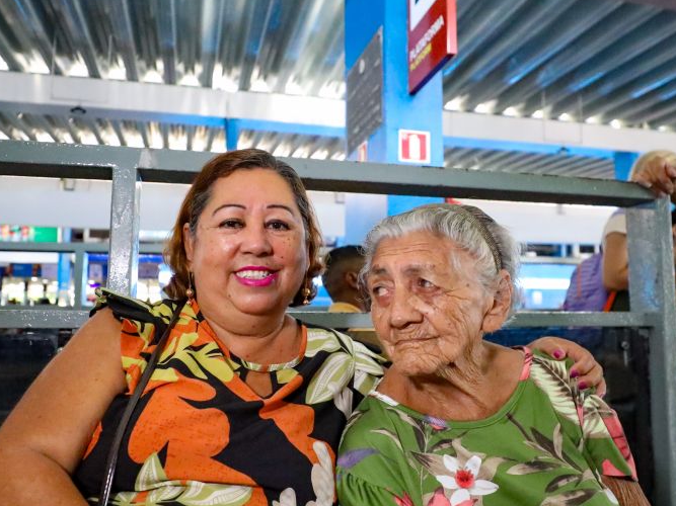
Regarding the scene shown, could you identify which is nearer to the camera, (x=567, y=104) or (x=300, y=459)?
(x=300, y=459)

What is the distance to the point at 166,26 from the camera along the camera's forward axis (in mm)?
5648

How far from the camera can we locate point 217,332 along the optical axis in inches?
51.9

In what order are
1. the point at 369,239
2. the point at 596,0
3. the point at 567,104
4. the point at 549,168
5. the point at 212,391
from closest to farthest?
the point at 212,391 < the point at 369,239 < the point at 596,0 < the point at 567,104 < the point at 549,168

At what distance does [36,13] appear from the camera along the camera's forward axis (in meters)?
5.40

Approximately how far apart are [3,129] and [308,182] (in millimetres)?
9024

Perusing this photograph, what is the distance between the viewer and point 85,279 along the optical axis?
13.2 feet

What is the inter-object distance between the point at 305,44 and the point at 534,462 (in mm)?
5627

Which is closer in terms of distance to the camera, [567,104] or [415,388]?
[415,388]

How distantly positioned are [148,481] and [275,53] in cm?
594

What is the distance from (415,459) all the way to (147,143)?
30.3ft

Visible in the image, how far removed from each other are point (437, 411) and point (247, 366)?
444 mm

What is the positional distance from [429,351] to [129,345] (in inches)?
25.0

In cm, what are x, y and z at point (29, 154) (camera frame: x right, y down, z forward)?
(-68, -22, 122)

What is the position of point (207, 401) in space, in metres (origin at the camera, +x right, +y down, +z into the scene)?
(-0.27, 0.31, 1.13)

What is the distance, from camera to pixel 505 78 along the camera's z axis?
6998 millimetres

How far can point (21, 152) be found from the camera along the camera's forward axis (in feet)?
3.99

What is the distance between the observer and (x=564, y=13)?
547 cm

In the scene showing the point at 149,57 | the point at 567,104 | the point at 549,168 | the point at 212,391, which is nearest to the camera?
the point at 212,391

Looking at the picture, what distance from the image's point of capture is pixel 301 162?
4.61 feet

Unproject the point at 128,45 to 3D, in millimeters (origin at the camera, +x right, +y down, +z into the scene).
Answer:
(-2301, -2283, 6071)

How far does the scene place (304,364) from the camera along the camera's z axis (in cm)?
130

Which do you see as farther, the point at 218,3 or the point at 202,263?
the point at 218,3
